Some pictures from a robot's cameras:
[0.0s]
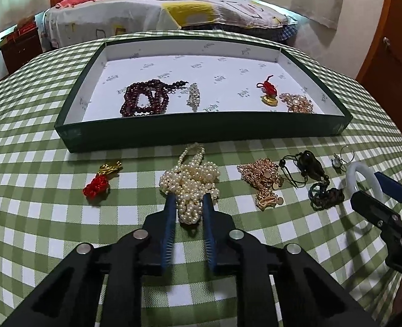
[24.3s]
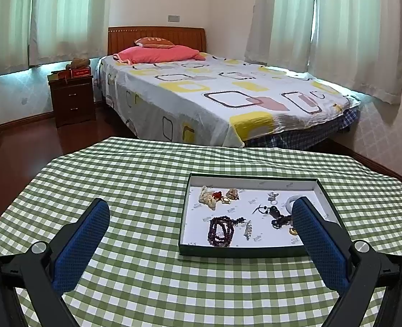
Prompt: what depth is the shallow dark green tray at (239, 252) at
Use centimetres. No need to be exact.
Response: 35 cm

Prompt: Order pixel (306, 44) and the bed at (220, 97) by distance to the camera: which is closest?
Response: the bed at (220, 97)

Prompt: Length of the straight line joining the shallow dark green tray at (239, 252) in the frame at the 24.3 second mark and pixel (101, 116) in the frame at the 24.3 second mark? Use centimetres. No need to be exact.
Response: 223 cm

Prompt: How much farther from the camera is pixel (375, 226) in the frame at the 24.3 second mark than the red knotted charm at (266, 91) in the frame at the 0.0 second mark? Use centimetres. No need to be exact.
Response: 19 cm

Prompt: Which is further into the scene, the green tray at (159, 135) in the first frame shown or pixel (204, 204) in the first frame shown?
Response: the green tray at (159, 135) in the first frame shown

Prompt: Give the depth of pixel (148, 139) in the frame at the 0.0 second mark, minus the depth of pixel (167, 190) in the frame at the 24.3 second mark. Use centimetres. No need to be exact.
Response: -37 cm

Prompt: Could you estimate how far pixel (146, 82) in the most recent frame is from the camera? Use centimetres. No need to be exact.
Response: 121 cm

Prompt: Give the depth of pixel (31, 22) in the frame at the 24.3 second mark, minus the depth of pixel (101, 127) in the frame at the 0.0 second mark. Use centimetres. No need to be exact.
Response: 123 cm

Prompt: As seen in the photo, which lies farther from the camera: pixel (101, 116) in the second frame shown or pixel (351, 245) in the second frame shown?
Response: pixel (101, 116) in the second frame shown

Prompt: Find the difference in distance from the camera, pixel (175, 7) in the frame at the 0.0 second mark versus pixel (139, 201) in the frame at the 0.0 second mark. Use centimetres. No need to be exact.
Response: 27 cm

